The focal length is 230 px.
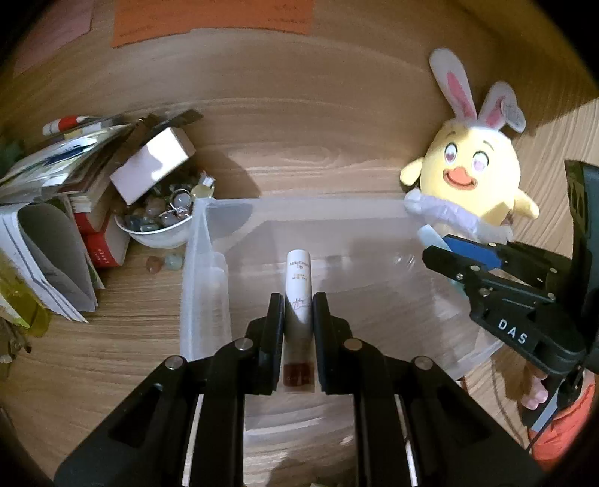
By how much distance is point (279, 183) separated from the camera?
29.3 centimetres

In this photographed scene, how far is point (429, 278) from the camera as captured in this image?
238 millimetres

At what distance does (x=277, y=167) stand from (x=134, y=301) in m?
0.223

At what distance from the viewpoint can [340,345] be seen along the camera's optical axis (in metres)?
0.075

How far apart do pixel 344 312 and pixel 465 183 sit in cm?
21.1

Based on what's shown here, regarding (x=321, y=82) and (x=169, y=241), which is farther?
(x=321, y=82)

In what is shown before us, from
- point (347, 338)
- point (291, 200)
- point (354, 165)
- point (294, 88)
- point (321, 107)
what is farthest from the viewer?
point (354, 165)

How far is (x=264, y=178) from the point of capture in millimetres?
282

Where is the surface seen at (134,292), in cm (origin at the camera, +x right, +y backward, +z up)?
(-15.8, -17.5, -4.8)

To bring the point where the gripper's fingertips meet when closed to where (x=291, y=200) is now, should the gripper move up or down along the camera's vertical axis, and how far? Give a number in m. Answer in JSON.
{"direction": "up", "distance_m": 0.067}

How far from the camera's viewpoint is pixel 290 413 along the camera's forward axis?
0.431 feet

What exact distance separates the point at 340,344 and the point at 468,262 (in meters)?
0.116

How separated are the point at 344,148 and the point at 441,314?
23.5 centimetres

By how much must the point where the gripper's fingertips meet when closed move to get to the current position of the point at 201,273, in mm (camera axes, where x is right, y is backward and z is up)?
(-62, -5, 15)

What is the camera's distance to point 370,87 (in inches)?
8.86

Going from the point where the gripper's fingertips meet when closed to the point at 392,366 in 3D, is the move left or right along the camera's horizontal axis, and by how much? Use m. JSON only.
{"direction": "right", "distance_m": 0.032}

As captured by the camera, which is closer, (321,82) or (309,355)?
(309,355)

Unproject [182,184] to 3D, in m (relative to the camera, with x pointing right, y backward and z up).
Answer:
(-0.111, -0.195, 0.055)

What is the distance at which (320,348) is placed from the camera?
77mm

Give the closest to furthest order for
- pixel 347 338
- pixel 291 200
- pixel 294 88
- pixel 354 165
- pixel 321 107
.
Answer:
pixel 347 338 → pixel 291 200 → pixel 294 88 → pixel 321 107 → pixel 354 165

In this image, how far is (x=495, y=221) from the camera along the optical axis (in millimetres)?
206

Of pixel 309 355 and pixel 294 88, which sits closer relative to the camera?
pixel 309 355

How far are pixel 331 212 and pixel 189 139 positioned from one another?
175 mm

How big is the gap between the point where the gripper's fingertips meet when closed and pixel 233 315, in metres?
0.079

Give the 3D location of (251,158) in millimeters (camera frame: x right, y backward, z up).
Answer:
(-57, -257, 100)

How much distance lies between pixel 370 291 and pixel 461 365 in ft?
0.423

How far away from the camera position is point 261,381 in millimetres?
62
